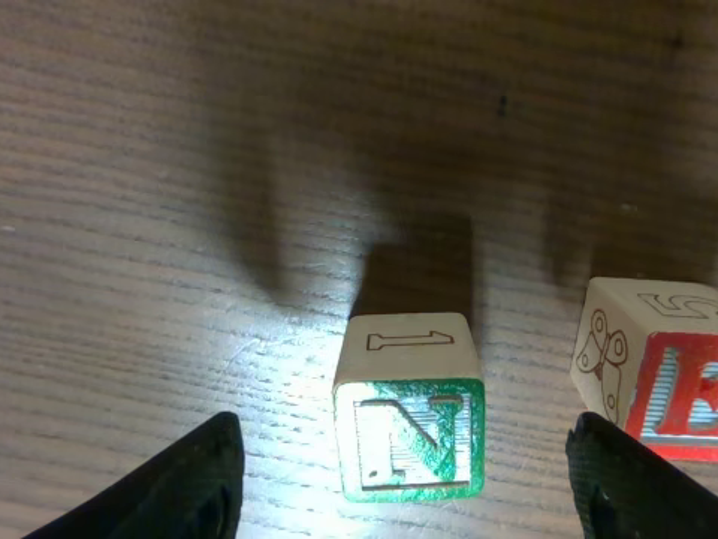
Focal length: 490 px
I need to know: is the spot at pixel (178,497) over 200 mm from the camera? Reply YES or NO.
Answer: NO.
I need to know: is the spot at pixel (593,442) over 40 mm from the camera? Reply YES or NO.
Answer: YES.
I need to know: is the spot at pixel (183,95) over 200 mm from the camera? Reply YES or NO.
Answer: NO.
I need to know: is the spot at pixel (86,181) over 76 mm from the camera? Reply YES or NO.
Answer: YES.
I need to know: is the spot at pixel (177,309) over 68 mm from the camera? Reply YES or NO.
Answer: YES.
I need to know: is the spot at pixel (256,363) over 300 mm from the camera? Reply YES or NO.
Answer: NO.
